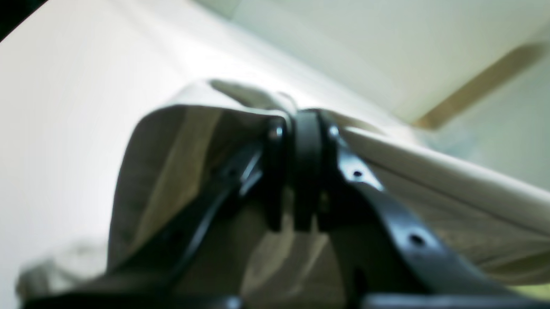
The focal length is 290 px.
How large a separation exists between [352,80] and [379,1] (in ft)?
0.707

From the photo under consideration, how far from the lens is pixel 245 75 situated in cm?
60.2

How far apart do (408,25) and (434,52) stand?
0.375 feet

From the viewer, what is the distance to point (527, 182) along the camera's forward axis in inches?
27.96

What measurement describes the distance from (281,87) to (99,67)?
341 millimetres

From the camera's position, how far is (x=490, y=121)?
82.8cm

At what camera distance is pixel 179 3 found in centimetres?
62.8

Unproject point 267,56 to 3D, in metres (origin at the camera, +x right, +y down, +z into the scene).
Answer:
(-0.016, -0.236, 0.688)

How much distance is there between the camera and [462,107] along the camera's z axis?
3.012ft

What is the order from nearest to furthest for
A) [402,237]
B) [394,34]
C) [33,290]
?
[402,237] → [33,290] → [394,34]

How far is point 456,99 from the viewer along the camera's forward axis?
0.931 m

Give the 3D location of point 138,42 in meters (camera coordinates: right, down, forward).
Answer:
(-0.235, -0.194, 0.506)

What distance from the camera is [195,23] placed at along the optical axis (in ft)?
2.021

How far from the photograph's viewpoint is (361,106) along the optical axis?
2.610ft

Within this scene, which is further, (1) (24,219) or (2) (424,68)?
(2) (424,68)

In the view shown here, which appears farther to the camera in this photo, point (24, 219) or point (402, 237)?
point (24, 219)

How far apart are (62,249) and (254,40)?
1.868 ft

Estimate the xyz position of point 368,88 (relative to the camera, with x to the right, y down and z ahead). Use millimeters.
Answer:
(271, -191, 810)

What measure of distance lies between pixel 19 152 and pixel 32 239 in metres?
0.102

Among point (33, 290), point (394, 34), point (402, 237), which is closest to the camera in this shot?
point (402, 237)

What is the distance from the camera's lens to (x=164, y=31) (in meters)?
0.556

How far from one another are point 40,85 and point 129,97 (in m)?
0.101

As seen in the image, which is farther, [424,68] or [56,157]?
[424,68]
